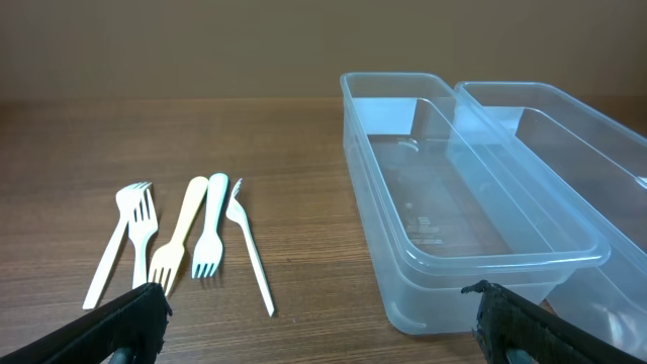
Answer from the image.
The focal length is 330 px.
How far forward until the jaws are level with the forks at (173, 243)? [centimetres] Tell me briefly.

Around 18.3 cm forward.

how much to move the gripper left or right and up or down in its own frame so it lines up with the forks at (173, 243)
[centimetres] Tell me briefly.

The gripper should go 14.3 cm left and 11.6 cm down.

